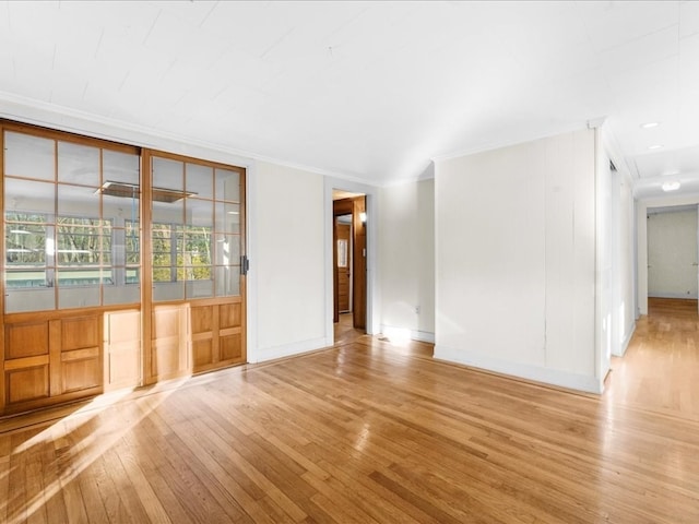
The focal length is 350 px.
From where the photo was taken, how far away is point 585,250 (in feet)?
11.0

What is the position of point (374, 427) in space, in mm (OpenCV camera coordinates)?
(186, 1253, 2648)

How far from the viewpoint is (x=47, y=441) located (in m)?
2.46

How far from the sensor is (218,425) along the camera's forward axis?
8.85ft

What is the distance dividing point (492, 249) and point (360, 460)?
8.98 feet

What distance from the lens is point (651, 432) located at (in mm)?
2570

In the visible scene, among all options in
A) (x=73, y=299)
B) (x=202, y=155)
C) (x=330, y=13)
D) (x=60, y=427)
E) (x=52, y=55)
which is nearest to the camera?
(x=330, y=13)

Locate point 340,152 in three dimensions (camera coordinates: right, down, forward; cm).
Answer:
(-11, -131, 418)

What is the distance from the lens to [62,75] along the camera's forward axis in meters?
2.45

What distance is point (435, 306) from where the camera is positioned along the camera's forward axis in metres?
4.93

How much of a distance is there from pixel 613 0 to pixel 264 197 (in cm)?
358

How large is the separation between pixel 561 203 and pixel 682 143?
1.89m

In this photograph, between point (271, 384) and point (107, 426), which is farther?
point (271, 384)

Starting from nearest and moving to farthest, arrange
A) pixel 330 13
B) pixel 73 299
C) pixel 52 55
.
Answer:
pixel 330 13 → pixel 52 55 → pixel 73 299

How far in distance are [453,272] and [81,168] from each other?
13.2 ft

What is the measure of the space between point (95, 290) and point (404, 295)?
4002mm

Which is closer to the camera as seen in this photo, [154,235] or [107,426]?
[107,426]

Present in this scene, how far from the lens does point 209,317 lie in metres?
3.99

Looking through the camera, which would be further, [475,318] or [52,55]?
[475,318]

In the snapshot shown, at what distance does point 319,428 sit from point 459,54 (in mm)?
2745

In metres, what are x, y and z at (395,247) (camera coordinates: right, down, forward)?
(0.75, -0.24, 5.68)

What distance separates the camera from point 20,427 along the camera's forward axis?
2654 millimetres

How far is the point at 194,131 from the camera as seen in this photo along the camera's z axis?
3510mm
